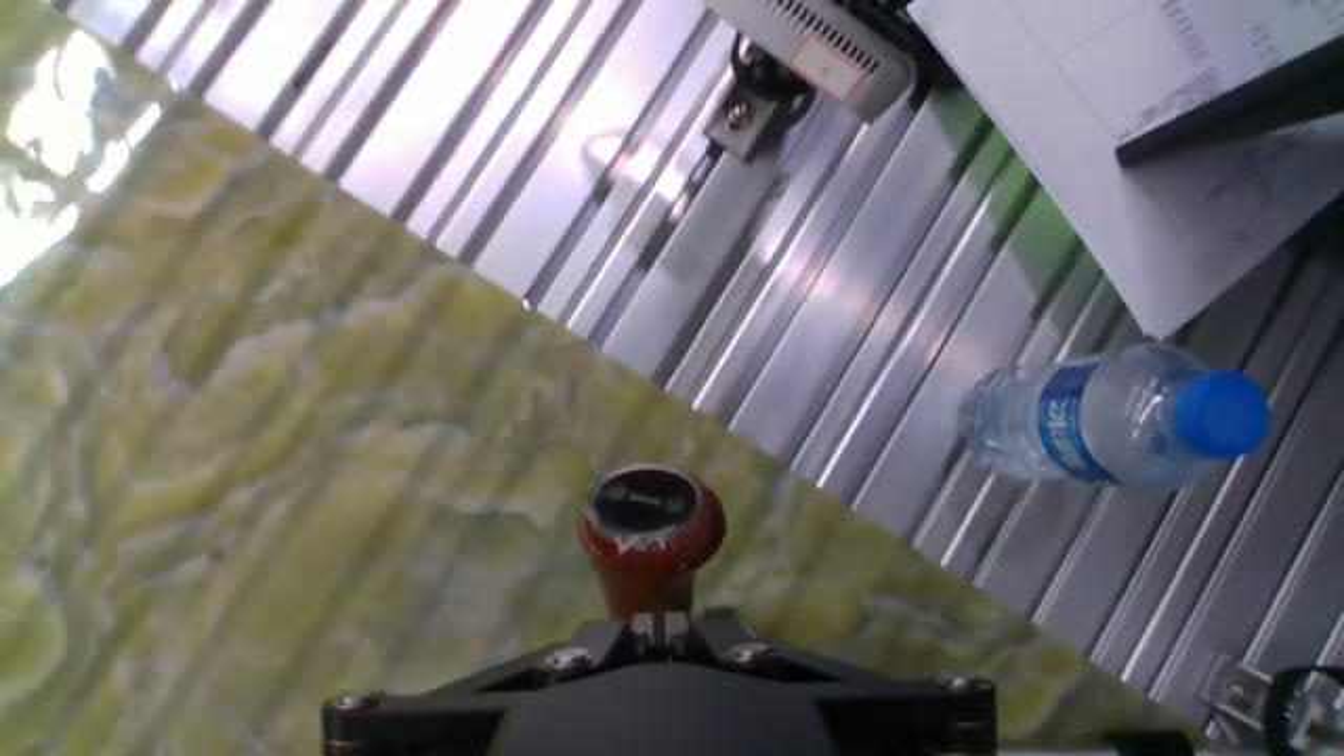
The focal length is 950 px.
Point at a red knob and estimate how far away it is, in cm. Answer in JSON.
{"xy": [652, 521], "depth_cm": 28.1}
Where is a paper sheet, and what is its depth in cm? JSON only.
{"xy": [1084, 70], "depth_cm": 48.9}
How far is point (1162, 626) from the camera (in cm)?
52.8
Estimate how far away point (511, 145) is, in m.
0.502
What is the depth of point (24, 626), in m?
0.459
